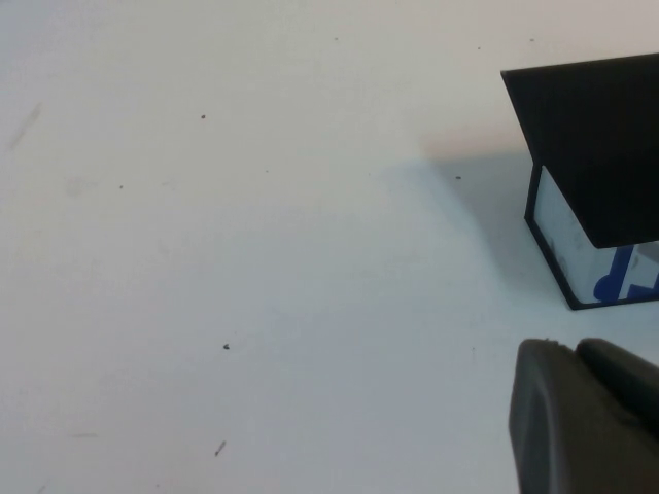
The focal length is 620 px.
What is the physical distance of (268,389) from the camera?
27.5 cm

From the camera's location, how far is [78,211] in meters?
0.363

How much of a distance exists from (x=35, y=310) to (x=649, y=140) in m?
0.305

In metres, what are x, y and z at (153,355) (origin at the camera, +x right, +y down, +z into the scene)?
(-0.081, 0.047, 0.294)

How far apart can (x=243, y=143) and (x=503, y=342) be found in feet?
0.679

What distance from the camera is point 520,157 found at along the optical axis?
368mm

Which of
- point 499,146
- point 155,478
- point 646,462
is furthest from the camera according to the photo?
point 499,146

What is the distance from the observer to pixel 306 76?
1.456 ft

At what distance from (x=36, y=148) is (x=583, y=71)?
1.082ft

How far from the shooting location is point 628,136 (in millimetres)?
286

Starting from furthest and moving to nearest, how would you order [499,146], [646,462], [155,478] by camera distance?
[499,146] > [155,478] > [646,462]

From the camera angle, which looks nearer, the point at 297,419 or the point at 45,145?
the point at 297,419

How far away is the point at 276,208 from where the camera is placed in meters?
0.354

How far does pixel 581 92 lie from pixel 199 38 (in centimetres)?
30.6

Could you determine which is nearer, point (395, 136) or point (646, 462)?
point (646, 462)

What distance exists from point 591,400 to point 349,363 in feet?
0.654

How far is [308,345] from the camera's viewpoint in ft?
0.951

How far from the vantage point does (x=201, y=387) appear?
27.9cm

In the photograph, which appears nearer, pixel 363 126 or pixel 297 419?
pixel 297 419

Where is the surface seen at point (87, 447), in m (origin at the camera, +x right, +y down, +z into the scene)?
(-0.100, 0.081, 0.264)

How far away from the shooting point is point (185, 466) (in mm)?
253

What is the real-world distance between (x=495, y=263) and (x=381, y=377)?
3.46 inches

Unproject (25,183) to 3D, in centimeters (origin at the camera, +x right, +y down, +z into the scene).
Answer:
(-18.3, -4.4, 38.3)
